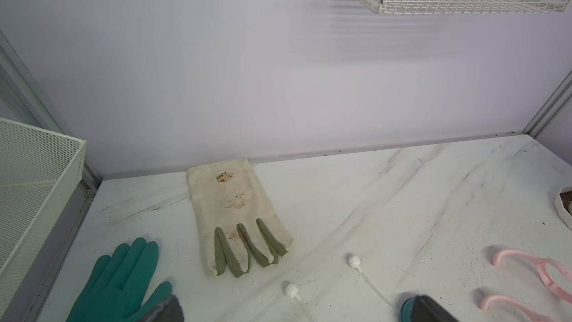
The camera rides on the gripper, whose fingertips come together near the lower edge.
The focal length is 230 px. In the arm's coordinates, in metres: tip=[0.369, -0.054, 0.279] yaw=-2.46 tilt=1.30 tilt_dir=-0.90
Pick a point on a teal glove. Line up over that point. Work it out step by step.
Teal glove: pixel (111, 296)
Going straight down, the gripper lands: below the image
Offset right in the image: about -0.245 m
Offset up in the image: about 0.095 m
Image right, in the arm's axes = (cos(yaw), sin(yaw)) = (cos(-2.46), sin(-2.46)) = (-0.777, -0.630)
Image up, in the arm's axes = (-sin(yaw), cos(yaw)) = (0.630, -0.777)
Move = offset right * image right + offset up * image up = -0.245 * (-0.777, -0.630) + 0.095 * (0.630, -0.777) = (0.250, 0.081) m
Goal = tip + move = (0.369, -0.054) + (0.250, 0.081) = (0.619, 0.027) m
Distance to move = sqrt(0.250^2 + 0.081^2) = 0.263 m
Lined up before moving (within 0.02 m)? 0.263 >= 0.02, so no
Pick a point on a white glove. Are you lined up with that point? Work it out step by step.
White glove: pixel (232, 202)
Going straight down, the gripper lands: below the image
Offset right in the image: about -0.118 m
Offset up in the image: about 0.261 m
Image right, in the arm's axes = (cos(yaw), sin(yaw)) = (cos(-2.46), sin(-2.46)) = (-0.777, -0.630)
Image up, in the arm's axes = (-sin(yaw), cos(yaw)) = (0.630, -0.777)
Move = offset right * image right + offset up * image up = -0.118 * (-0.777, -0.630) + 0.261 * (0.630, -0.777) = (0.256, -0.128) m
Goal = tip + move = (0.369, -0.054) + (0.256, -0.128) = (0.625, -0.182) m
Distance to move = sqrt(0.256^2 + (-0.128)^2) = 0.286 m
Lined up (within 0.02 m)? 0.286 >= 0.02, so no
